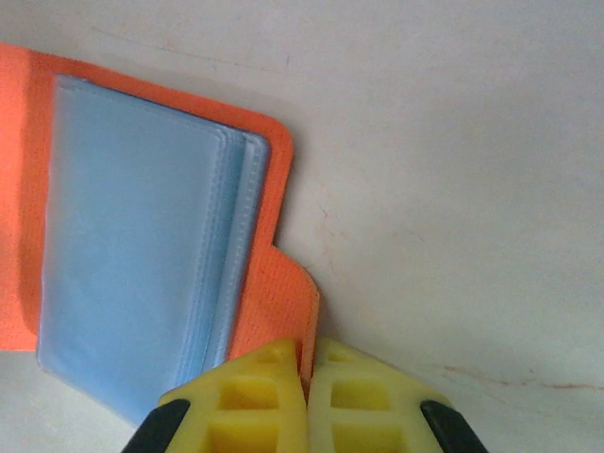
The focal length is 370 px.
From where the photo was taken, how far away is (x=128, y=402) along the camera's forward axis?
118 millimetres

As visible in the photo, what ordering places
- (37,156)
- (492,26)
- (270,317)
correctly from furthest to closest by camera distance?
(37,156) → (270,317) → (492,26)

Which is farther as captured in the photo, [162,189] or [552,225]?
[162,189]

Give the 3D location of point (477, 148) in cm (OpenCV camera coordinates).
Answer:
(3.6, -1.6, 7.4)

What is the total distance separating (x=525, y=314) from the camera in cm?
7.7

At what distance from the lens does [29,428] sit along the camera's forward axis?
0.164 m

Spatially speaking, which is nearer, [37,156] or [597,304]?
[597,304]

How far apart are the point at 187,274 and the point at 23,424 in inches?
5.56

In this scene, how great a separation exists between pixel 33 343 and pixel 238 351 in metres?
0.093

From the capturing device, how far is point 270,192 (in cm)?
9.0

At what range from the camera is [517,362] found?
79 mm

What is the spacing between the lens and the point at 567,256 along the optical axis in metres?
0.072

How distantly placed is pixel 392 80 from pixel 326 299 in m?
0.053

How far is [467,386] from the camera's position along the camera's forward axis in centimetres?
8.4

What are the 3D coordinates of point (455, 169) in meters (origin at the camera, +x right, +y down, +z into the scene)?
(0.032, -0.012, 0.077)

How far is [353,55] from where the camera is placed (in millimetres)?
80

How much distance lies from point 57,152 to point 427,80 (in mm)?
103

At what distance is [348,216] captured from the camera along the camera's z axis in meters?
0.088

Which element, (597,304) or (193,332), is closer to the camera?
(597,304)

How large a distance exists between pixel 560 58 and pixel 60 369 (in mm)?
162

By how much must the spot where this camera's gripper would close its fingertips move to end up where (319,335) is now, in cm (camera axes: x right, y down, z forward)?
(0.4, -0.5, 0.3)

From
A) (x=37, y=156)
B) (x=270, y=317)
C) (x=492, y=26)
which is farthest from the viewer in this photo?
(x=37, y=156)

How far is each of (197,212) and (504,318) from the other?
0.073m

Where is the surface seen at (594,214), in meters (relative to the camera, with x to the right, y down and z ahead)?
(0.055, -0.002, 0.069)

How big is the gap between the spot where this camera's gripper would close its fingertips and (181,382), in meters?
0.038

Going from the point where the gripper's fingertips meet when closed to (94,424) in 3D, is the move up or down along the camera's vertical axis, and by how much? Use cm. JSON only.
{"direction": "down", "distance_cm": 4.4}

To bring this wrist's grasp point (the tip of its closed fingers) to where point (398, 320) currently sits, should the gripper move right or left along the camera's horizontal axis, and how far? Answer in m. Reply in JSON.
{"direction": "right", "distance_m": 0.022}
